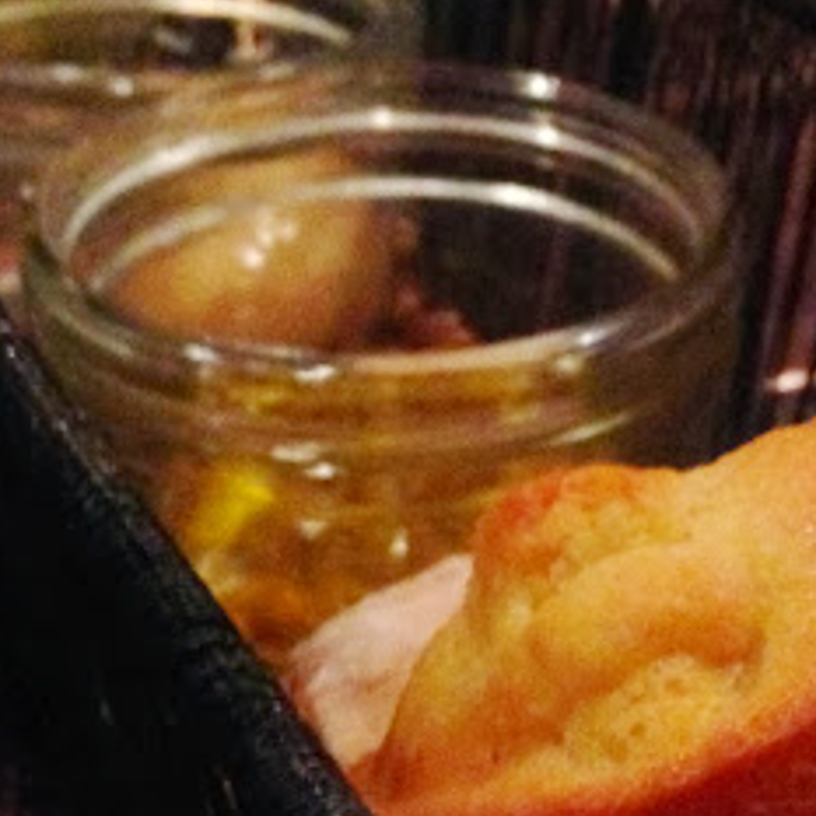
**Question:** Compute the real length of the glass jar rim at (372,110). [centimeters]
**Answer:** 8.5 centimeters

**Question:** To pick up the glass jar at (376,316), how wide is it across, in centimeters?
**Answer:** 8.3 centimeters

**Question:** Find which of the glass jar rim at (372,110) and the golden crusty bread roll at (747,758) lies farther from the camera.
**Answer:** the glass jar rim

